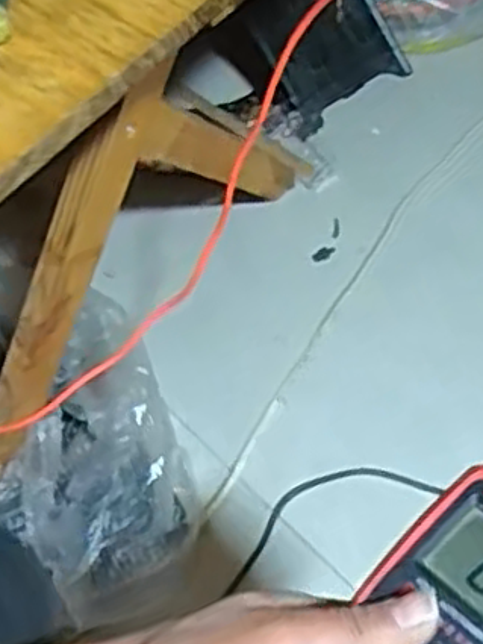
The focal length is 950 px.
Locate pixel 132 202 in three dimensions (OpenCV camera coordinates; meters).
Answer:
(-0.123, -0.136, 1.067)

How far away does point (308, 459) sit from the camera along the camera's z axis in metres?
0.931

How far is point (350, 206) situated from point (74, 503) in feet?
1.579

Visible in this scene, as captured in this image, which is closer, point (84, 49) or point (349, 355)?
point (84, 49)

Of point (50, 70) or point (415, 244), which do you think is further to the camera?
point (415, 244)

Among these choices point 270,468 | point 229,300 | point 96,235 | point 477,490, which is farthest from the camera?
point 229,300

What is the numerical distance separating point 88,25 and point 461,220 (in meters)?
0.676

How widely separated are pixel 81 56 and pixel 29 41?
1.03 inches

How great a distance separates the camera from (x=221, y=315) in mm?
1009

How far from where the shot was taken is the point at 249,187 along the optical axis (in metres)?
0.995

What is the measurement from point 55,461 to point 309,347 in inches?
11.85

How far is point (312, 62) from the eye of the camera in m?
1.036

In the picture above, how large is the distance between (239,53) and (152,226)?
0.333m

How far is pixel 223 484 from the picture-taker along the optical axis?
35.93 inches

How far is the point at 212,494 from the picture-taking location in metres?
0.910

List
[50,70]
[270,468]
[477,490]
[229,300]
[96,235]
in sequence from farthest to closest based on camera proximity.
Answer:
[229,300]
[270,468]
[96,235]
[50,70]
[477,490]

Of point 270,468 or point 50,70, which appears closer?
point 50,70

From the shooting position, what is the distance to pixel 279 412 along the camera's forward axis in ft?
3.120

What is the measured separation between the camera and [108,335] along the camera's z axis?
0.872 m

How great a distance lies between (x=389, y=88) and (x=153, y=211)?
34.0 centimetres

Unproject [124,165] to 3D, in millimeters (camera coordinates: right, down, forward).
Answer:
(-85, -114, 688)

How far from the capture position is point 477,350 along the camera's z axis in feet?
3.281

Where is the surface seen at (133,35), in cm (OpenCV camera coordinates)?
(-5.3, -14.2, 46.6)
